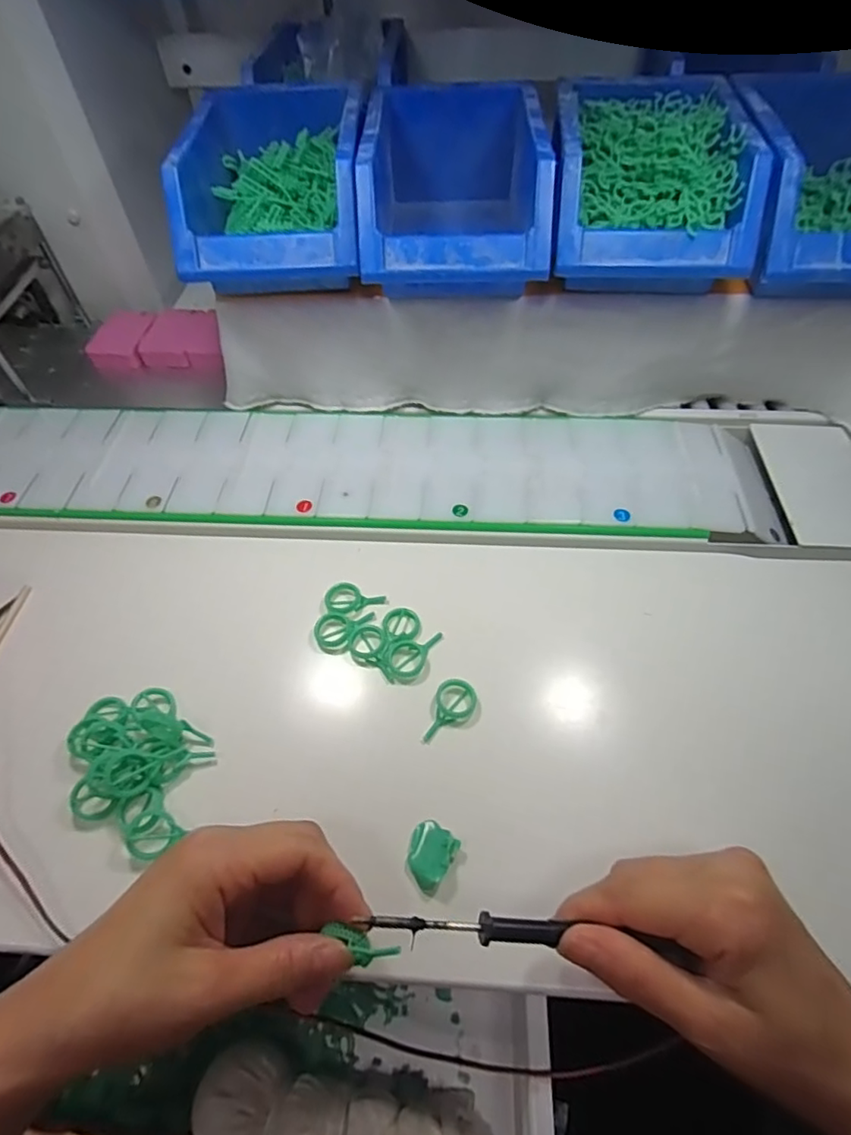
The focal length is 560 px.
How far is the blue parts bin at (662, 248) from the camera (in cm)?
39.6
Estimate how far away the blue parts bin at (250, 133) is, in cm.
41.5
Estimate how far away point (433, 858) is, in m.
0.277
